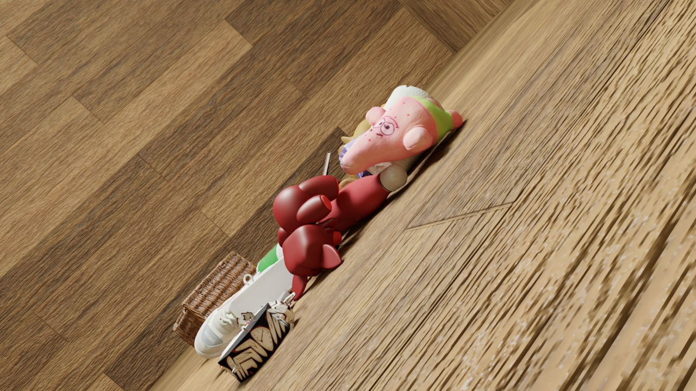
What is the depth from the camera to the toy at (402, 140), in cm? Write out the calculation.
Opposite edges: (341, 159), (462, 119)
Real span across the view ≈ 22.8 cm
Span in the image = √((462 − 341)² + (159 − 119)²) = 127 px
Focal length ≈ 500 px
Distance = focal length × real span ÷ span in the image = 500 × 22.8 ÷ 127 = 89.8 cm
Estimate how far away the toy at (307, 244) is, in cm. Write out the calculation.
Opposite edges: (282, 190), (300, 298)
Real span across the view ≈ 20.0 cm
Span in the image = √((300 − 282)² + (298 − 190)²) = 109 px
Distance = focal length × real span ÷ span in the image = 500 × 20.0 ÷ 109 = 91.7 cm
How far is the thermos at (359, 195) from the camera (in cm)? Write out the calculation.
Opposite edges: (322, 222), (403, 167)
Real span across the view ≈ 18.5 cm
Span in the image = √((403 − 322)² + (222 − 167)²) = 98 px
Distance = focal length × real span ÷ span in the image = 500 × 18.5 ÷ 98 = 94.4 cm
